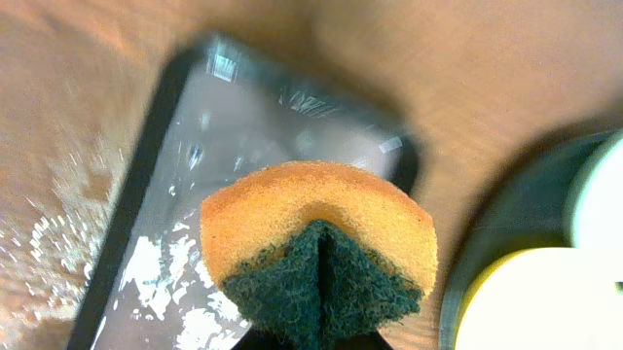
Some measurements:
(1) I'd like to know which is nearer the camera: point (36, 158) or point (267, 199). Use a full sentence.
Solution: Looking at point (36, 158) and point (267, 199), what sits nearer the lens is point (267, 199).
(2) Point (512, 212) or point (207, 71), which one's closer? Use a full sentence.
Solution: Of point (207, 71) and point (512, 212), the shallower in depth is point (207, 71).
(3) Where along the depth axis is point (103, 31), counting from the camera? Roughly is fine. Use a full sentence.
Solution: Seen from the camera, point (103, 31) lies at a depth of 20 centimetres.
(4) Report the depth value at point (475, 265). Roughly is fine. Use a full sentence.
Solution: The z-distance from the camera to point (475, 265) is 30 centimetres.
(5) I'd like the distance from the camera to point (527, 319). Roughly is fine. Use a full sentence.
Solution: Point (527, 319) has a depth from the camera of 33 centimetres.
